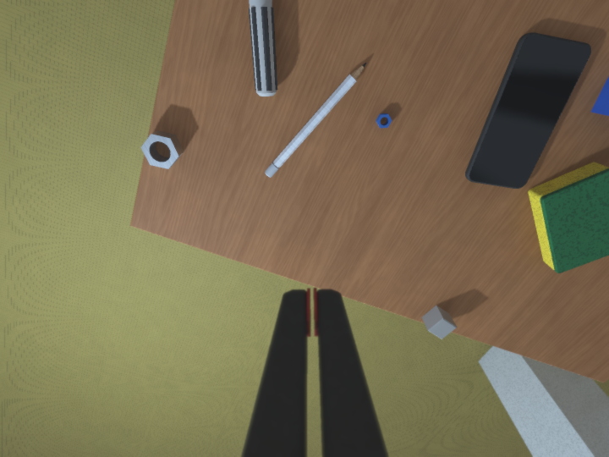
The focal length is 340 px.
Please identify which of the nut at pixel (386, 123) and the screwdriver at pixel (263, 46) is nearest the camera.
The screwdriver.
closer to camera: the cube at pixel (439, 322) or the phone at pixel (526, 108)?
The phone.
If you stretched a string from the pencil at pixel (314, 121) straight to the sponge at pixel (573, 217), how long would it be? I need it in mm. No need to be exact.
Approximately 298 mm.
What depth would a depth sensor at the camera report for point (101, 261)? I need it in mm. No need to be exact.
Approximately 1170 mm.
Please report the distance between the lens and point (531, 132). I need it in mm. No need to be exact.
Approximately 339 mm.
